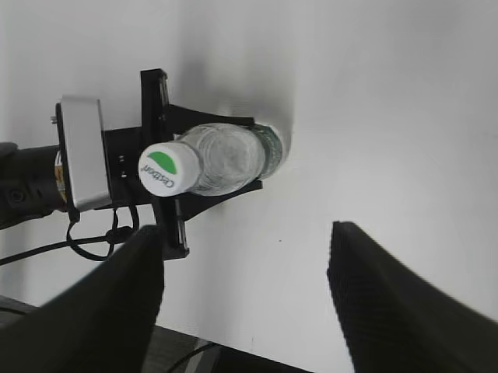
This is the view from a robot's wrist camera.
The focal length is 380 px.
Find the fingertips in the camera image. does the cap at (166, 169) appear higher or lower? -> The cap at (166, 169) is higher in the camera image.
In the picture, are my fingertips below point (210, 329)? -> No.
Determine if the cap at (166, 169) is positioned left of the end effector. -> Yes
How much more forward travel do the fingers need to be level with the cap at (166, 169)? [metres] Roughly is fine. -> Looking down the gripper's axis, the fingertips are behind the cap at (166, 169) by 0.10 metres.
